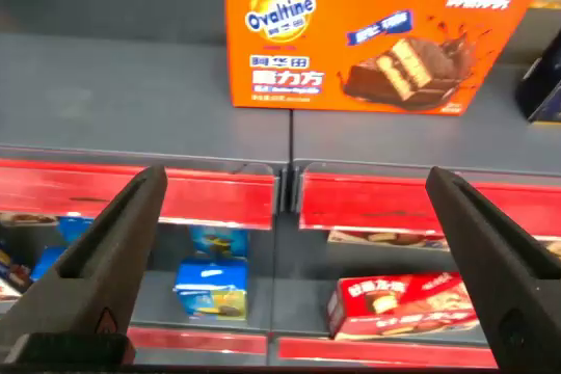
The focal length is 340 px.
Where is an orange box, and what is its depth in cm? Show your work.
Pixel: (363, 55)
Endpoints: (229, 57), (496, 57)
Apparent span = 496 - 229 = 267 px
Physical span ≈ 18.1 cm
Distance from the camera = focal length × physical span / apparent span = 340 × 18.1 / 267 = 23.0 cm
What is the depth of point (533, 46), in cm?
33.1
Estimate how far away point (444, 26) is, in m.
0.21
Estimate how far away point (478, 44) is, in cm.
22.0
